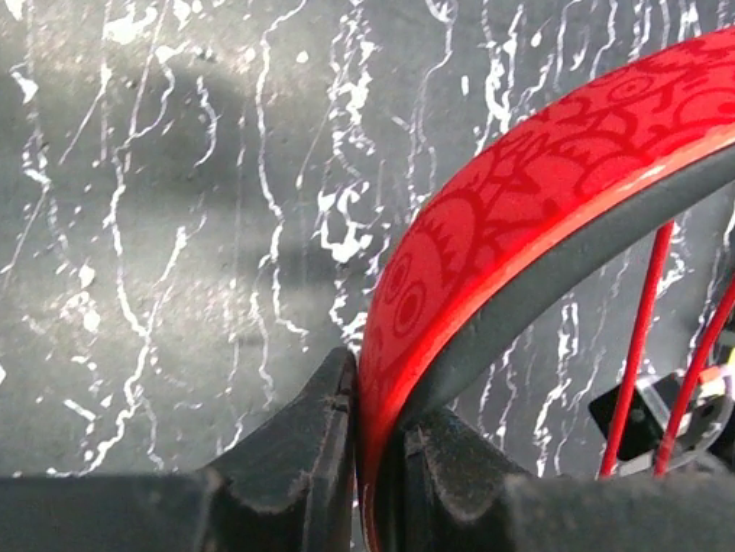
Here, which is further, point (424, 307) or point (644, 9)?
point (644, 9)

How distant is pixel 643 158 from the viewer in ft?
0.265

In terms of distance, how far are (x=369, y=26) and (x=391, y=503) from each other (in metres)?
0.278

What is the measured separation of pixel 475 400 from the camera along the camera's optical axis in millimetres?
435

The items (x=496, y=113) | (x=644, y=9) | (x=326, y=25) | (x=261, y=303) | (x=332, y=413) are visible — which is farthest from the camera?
(x=644, y=9)

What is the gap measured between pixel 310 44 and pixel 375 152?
66 mm

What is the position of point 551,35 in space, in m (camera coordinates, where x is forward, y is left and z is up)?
(0.387, -0.115, 0.149)

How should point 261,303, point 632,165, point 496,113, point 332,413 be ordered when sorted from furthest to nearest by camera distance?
point 496,113 > point 261,303 > point 332,413 > point 632,165

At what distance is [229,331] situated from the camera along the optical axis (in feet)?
1.088

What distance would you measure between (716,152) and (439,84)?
29.1cm

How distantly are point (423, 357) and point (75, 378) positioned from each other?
257 mm

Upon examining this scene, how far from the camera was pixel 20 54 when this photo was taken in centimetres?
25.7

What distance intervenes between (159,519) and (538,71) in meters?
0.400

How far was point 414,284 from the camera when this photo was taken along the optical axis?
100 millimetres

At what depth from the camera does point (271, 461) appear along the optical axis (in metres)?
0.083

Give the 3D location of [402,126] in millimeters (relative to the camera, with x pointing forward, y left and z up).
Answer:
(351, -20, 83)

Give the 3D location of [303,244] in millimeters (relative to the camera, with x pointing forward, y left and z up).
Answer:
(340, 34, 17)

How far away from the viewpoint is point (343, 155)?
1.110ft

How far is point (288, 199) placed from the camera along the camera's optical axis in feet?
1.080

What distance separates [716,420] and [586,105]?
234mm

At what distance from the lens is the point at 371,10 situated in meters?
0.325

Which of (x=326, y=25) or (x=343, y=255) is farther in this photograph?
(x=343, y=255)

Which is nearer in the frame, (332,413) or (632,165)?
(632,165)
